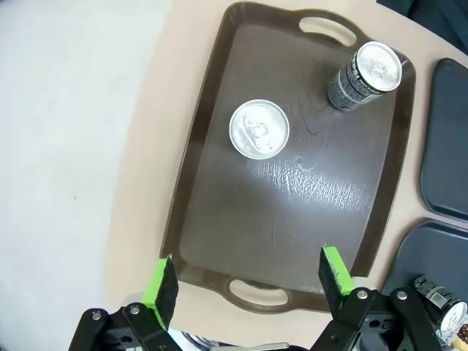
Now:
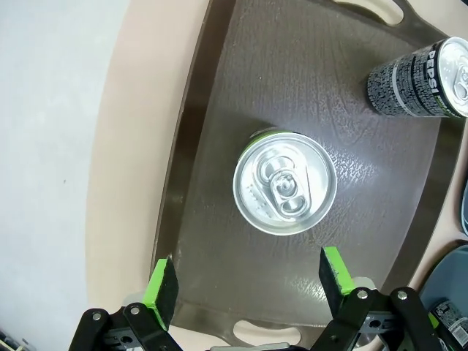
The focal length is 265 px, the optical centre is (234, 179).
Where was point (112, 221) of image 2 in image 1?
[137, 191]
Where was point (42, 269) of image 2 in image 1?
[66, 239]
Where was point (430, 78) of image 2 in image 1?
[354, 69]
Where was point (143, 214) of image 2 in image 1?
[163, 184]
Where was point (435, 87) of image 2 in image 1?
[357, 74]
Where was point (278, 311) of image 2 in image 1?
[267, 272]
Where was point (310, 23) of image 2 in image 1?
[286, 48]
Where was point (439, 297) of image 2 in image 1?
[415, 272]
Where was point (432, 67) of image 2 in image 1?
[354, 62]
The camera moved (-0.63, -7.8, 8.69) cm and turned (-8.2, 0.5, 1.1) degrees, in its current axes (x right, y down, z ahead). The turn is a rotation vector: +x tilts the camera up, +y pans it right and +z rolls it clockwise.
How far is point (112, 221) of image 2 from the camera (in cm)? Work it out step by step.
Same point in image 1: (137, 191)
Lens distortion: too large to triangulate
Estimated depth ≈ 26.6 cm
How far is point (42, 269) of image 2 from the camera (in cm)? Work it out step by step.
Same point in image 1: (66, 239)
Lens distortion: too large to triangulate
Estimated depth ≈ 29.3 cm
